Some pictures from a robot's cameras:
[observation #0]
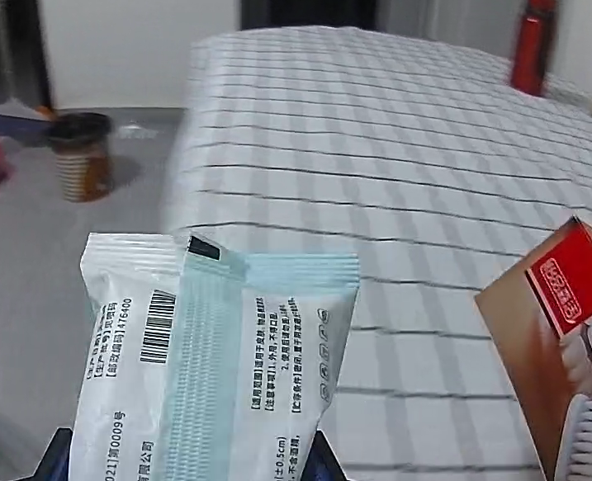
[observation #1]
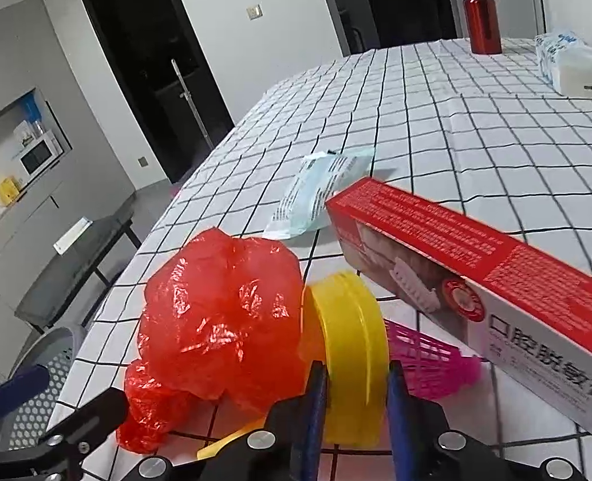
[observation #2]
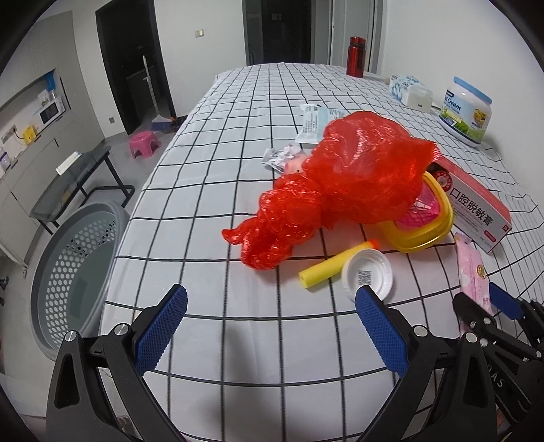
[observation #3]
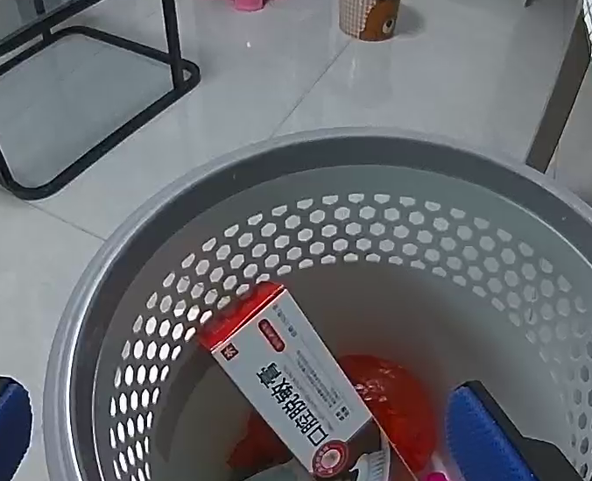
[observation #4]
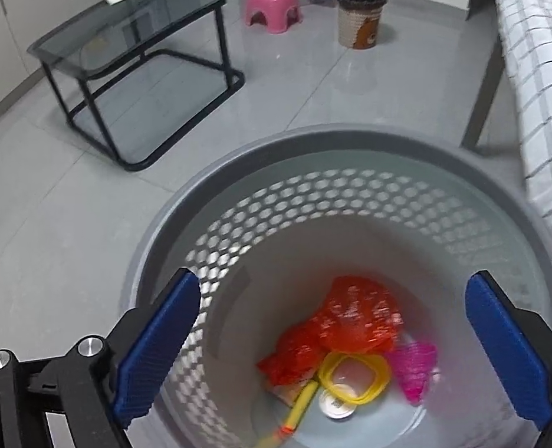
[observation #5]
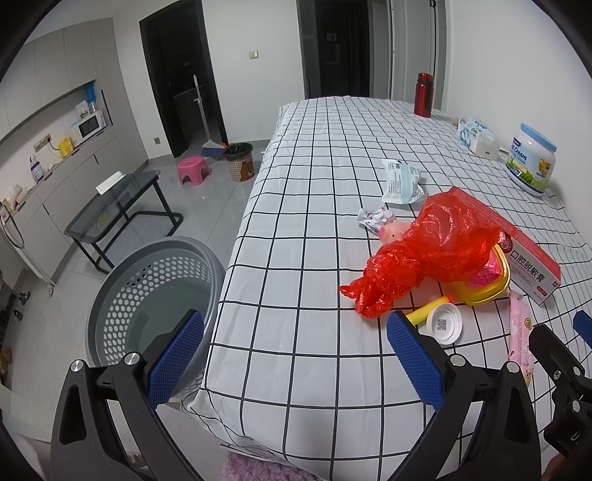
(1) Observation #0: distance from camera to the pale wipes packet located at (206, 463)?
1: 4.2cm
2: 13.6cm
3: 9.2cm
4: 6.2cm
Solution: 3
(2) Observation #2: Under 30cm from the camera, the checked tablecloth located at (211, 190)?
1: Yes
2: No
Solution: 1
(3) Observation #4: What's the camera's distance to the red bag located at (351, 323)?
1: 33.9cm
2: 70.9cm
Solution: 1
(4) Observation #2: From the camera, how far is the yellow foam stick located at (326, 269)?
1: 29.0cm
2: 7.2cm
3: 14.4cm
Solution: 3
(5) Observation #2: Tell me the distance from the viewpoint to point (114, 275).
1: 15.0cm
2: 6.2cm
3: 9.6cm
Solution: 1
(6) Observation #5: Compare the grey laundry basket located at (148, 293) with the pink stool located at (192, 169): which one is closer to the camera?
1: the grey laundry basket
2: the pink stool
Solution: 1
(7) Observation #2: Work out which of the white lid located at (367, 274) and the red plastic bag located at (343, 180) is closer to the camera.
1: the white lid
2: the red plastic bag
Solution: 2
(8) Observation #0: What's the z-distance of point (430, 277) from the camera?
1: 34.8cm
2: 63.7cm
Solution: 1
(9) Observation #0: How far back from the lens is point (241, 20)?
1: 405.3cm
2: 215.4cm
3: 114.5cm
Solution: 2
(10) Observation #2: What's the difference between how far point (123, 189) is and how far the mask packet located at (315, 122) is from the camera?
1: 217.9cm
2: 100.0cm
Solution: 2
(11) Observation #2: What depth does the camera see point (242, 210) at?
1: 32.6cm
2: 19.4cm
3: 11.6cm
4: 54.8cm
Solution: 2
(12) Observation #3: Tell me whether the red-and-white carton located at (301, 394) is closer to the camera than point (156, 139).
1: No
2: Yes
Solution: 2
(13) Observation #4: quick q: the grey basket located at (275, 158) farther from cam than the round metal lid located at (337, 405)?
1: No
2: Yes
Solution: 1
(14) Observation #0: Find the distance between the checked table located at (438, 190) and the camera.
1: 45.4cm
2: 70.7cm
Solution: 1
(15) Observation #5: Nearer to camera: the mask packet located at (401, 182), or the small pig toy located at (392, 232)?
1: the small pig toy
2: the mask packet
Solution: 1
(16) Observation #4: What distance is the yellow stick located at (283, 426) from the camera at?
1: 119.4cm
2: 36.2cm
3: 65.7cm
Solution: 2
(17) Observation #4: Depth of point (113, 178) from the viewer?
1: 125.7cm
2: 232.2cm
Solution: 1
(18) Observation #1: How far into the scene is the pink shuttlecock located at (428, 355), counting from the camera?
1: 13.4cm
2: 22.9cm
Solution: 1
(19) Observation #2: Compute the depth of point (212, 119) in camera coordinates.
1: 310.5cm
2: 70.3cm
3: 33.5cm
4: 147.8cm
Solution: 3
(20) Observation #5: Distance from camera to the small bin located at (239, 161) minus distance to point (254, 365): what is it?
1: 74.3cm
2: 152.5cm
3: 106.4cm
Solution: 2
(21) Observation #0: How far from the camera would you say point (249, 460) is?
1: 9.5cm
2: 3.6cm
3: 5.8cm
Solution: 1
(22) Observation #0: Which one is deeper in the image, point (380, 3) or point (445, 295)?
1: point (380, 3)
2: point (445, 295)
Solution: 1
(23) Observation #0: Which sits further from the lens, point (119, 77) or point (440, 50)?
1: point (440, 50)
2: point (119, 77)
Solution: 2
